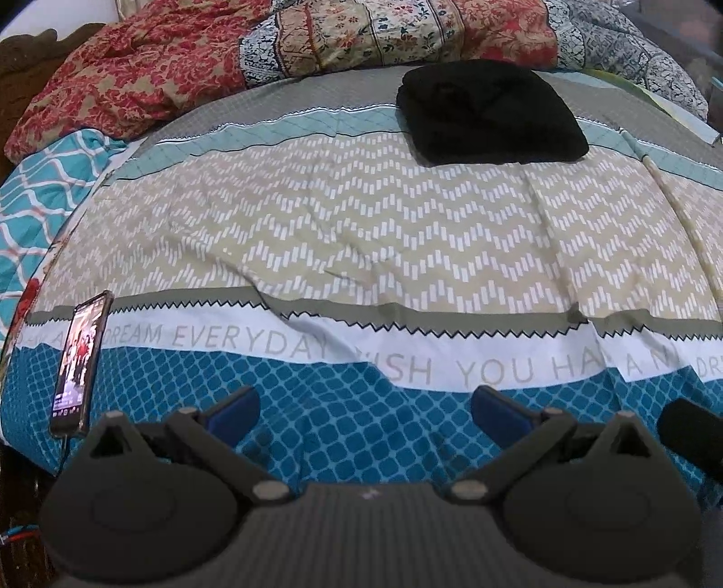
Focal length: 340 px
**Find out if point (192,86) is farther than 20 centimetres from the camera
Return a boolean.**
true

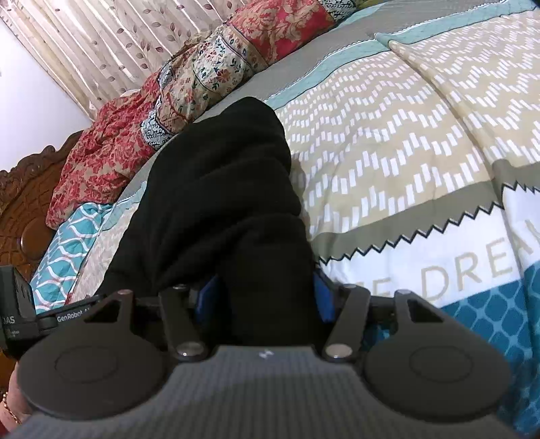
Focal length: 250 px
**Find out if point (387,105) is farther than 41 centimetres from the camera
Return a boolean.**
false

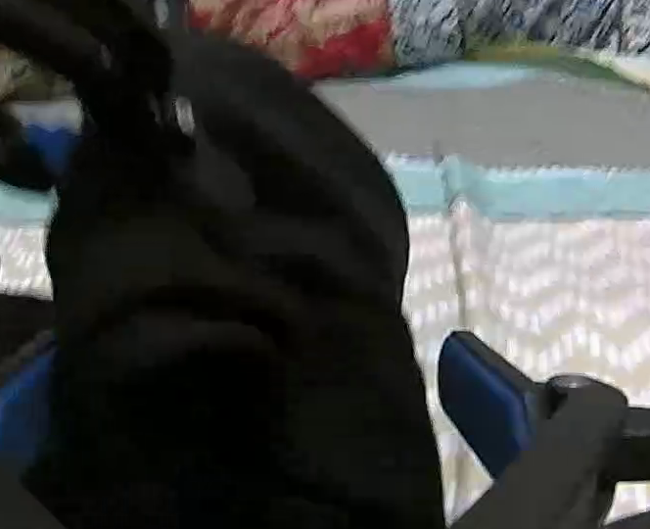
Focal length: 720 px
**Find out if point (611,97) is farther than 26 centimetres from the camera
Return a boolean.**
true

